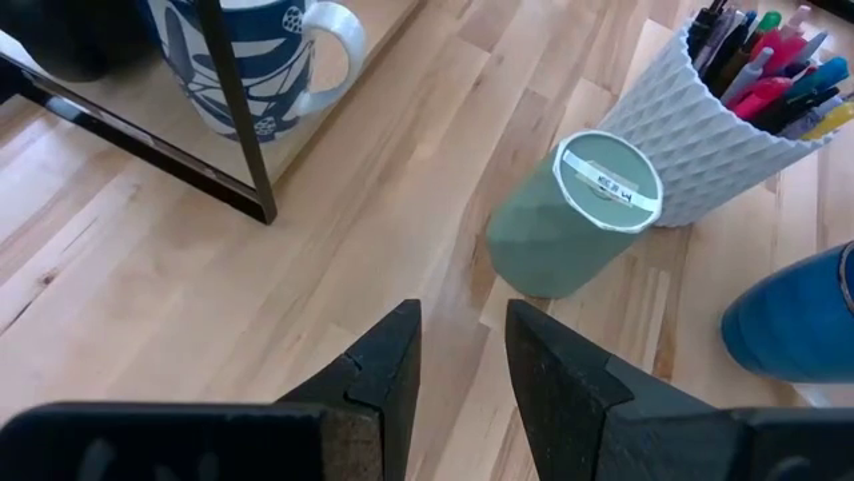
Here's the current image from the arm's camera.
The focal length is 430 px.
(1) What's the offset between my fingertips and the pen cup at pixel (713, 155), per axis of my own frame?
[A] 17.6 cm to the left, 1.4 cm up, 19.0 cm forward [B] 17.6 cm to the right, 1.4 cm up, 19.0 cm forward
Solution: B
(2) wrist camera: gripper needs up or down to point at the blue-and-white patterned mug at pixel (271, 26)?
[A] up [B] down
Solution: A
(3) I need to know whether the green mug at pixel (582, 207) is less than 9 cm from the hand's fingertips.
[A] No [B] Yes
Solution: A
(4) What's the lateral misalignment of the blue-and-white patterned mug at pixel (271, 26) relative to the jaws?
[A] 8.1 cm to the right [B] 8.1 cm to the left
Solution: B
(5) How far ahead of the fingertips is the blue-and-white patterned mug at pixel (271, 26), measured along the gripper's pointing direction?
[A] 49.4 cm [B] 30.4 cm [C] 18.7 cm [D] 11.5 cm
Solution: D
